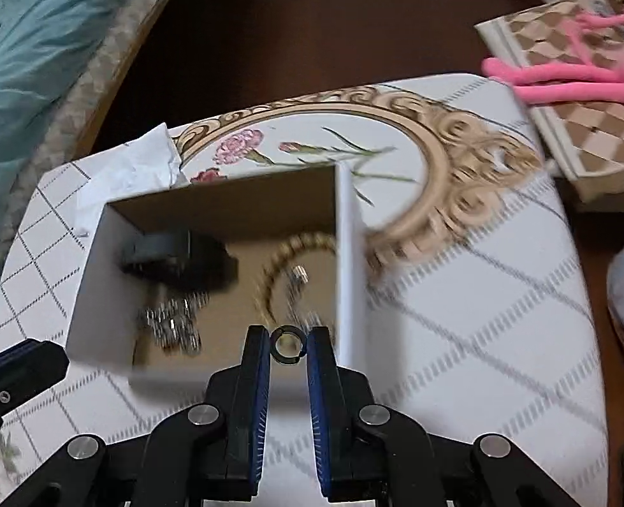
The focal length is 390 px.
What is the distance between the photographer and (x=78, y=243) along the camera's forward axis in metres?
0.35

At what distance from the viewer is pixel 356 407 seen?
81mm

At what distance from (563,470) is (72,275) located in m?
0.43

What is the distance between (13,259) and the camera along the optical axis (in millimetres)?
374

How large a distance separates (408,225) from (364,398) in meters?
0.20

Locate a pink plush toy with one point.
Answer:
(609, 59)

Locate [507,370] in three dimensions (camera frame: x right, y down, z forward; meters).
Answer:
(0.117, 0.070, 0.206)

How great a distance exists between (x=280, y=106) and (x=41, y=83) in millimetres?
415

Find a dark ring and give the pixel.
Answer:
(287,344)

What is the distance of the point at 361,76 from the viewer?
1007 millimetres

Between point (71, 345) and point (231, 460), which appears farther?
point (71, 345)

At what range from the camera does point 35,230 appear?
386 mm

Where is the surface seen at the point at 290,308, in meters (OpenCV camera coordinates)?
(-0.014, 0.036, 0.259)

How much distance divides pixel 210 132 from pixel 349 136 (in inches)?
5.62

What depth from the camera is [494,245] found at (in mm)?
242

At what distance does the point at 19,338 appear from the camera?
31.7 cm

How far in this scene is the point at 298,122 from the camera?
0.34 meters

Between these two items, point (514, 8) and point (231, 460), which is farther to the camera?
point (514, 8)

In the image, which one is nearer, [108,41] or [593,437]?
[593,437]
